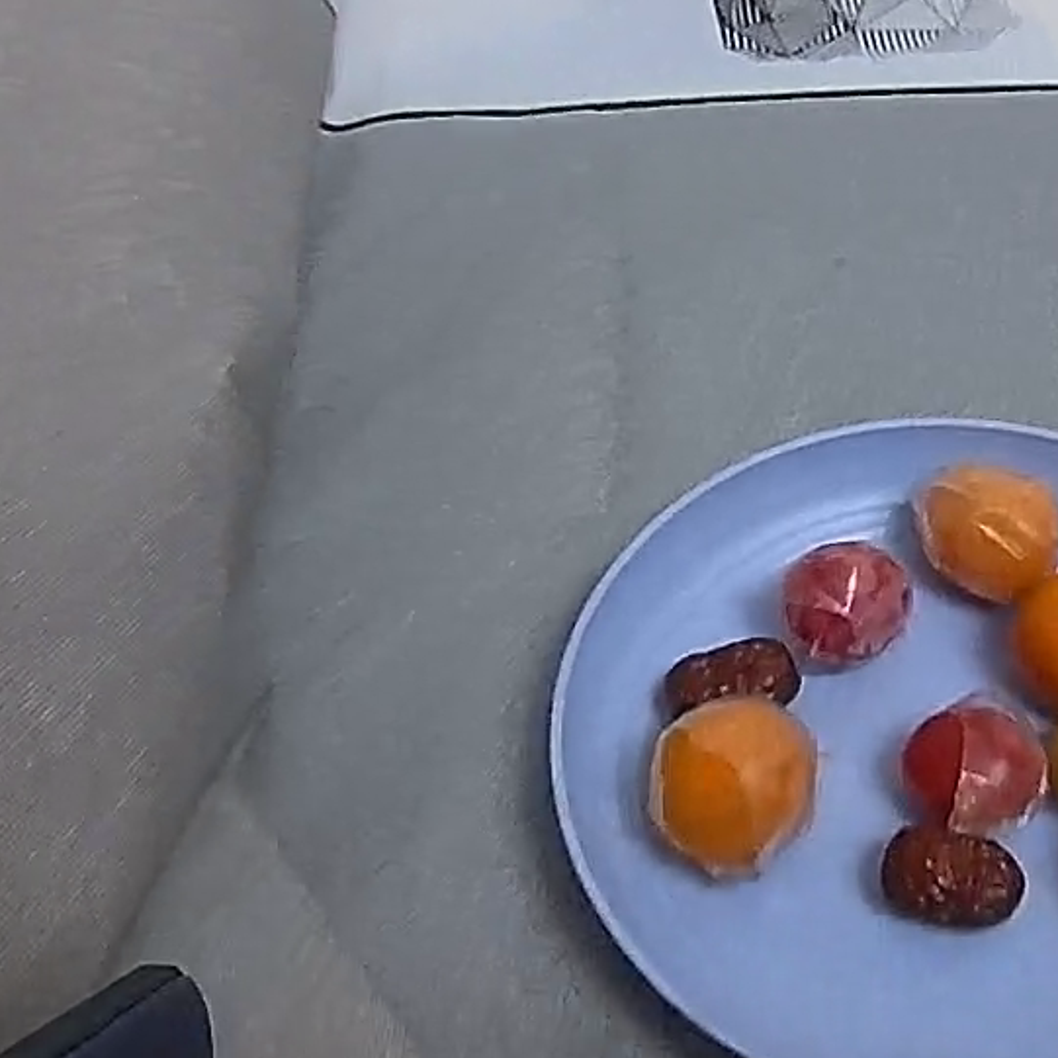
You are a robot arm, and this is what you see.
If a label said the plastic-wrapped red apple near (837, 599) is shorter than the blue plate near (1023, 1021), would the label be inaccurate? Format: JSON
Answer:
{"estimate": "no"}
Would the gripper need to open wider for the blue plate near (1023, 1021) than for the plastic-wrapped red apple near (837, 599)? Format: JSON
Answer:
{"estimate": "yes"}
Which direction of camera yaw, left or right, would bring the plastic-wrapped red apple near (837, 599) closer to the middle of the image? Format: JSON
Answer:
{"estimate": "right"}
